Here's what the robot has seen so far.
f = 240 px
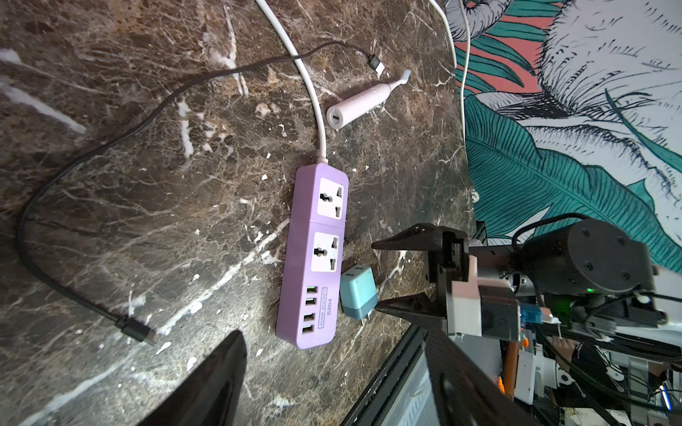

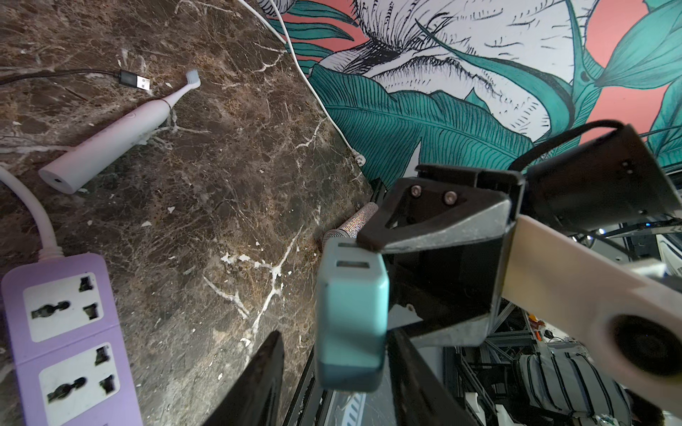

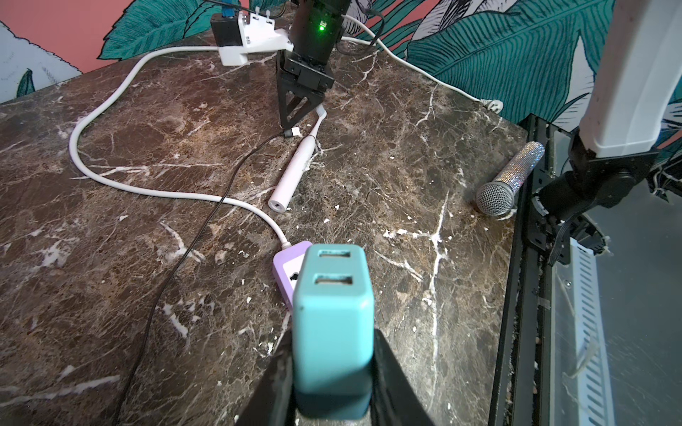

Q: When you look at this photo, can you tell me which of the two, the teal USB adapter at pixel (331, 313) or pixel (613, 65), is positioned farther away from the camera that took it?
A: pixel (613, 65)
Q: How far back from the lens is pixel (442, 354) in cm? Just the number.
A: 27.2
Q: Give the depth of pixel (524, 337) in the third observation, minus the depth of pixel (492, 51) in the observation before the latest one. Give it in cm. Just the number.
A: -22.8
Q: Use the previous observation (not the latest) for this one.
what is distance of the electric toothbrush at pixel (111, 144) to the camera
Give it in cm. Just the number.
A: 22.4
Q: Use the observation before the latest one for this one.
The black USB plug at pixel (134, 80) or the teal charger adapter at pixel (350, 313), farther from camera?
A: black USB plug
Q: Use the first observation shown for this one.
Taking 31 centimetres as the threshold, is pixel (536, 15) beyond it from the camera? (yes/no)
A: Yes.
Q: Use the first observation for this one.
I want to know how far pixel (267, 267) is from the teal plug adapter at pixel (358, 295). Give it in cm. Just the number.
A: 10.4
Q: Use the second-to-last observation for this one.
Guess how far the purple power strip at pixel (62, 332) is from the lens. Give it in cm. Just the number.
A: 15.9
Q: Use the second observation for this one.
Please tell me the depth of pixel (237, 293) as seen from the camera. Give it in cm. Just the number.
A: 29.0
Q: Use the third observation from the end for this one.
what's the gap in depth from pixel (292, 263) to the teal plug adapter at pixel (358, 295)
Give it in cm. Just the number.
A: 3.8
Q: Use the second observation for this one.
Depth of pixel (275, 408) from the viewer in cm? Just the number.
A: 8.5
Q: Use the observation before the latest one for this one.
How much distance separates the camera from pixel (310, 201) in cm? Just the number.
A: 46.2
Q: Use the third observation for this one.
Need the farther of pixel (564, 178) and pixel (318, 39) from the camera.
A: pixel (564, 178)
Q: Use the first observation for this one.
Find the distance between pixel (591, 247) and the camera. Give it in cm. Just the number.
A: 19.8
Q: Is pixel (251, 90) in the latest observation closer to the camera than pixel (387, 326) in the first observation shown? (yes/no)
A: No.
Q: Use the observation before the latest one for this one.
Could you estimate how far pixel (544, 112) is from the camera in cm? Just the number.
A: 55.4
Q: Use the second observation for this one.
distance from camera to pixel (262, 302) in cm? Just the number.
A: 31.1
